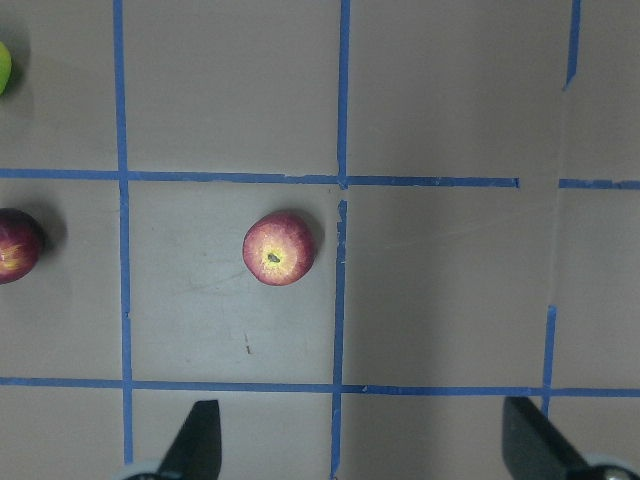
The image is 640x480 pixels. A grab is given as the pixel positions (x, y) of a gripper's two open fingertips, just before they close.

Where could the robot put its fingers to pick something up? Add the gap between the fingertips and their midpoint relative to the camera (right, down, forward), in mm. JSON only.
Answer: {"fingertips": [[245, 221], [314, 274]], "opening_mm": 90, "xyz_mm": [-44, 6, 481]}

